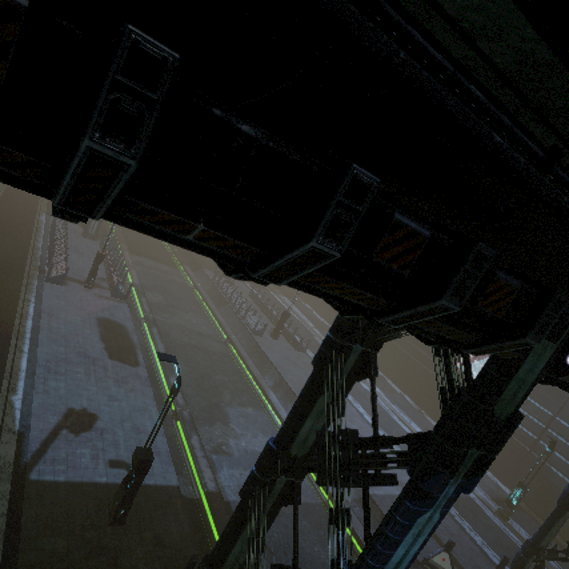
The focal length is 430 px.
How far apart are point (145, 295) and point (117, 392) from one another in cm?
1591

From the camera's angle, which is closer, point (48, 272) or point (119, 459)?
point (119, 459)

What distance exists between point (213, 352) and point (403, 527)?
82.1 feet

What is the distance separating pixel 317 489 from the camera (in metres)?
20.6

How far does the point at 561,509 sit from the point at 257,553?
13630 mm

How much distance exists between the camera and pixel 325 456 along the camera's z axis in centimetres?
686

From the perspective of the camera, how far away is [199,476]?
55.0 feet

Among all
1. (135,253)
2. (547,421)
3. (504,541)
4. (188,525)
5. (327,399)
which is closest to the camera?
(327,399)

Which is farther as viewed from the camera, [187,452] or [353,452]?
[187,452]

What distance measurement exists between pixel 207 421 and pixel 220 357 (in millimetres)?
8022

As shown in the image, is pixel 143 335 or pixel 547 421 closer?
pixel 143 335

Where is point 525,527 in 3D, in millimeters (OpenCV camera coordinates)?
(14112, 14246, 25503)

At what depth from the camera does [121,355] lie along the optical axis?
21.4 meters

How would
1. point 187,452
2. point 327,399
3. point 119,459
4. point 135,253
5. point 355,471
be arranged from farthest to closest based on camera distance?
point 135,253 → point 187,452 → point 119,459 → point 327,399 → point 355,471

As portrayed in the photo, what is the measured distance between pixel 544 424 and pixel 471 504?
8548mm

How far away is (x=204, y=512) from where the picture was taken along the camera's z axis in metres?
15.8

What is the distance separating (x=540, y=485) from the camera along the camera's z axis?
28.2 metres

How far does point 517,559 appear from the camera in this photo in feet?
52.9

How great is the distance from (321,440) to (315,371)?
1.18 meters

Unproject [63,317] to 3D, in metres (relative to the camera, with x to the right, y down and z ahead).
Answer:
(-11.61, 1.75, 21.94)

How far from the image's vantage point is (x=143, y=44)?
1.80 metres

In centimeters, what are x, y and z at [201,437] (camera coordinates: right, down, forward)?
(-397, 732, 2021)

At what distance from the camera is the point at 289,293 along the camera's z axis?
2119 inches
